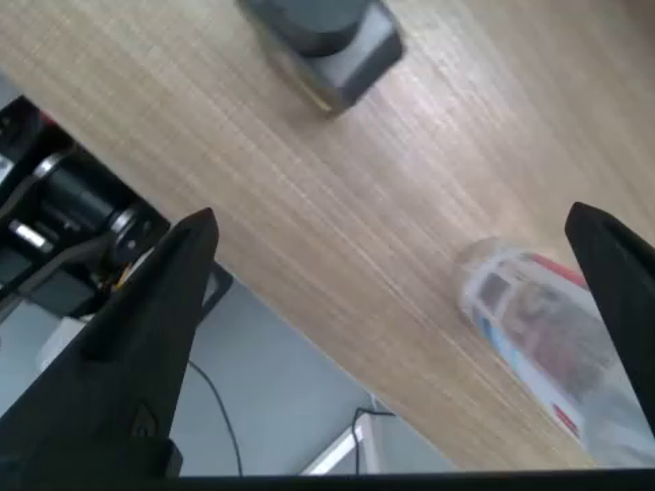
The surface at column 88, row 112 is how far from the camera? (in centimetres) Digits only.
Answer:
25.1
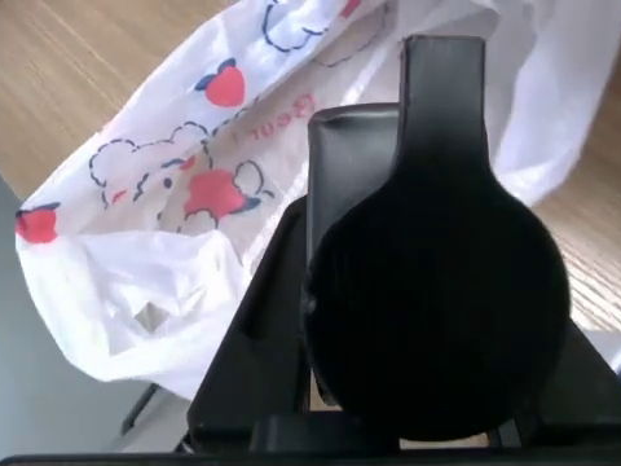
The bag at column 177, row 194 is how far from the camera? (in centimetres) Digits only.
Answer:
30.7
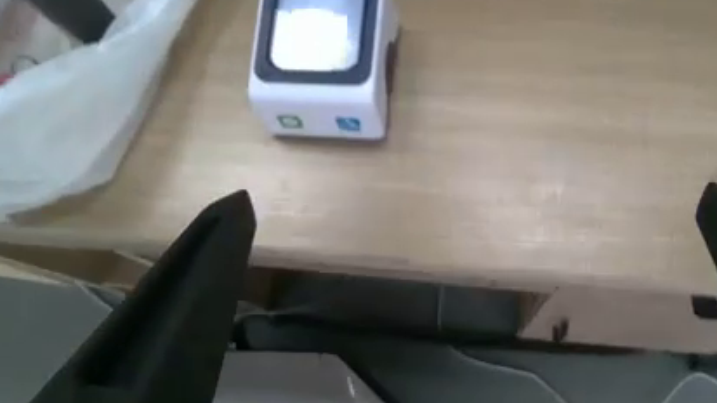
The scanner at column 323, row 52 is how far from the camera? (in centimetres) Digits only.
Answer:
41.4
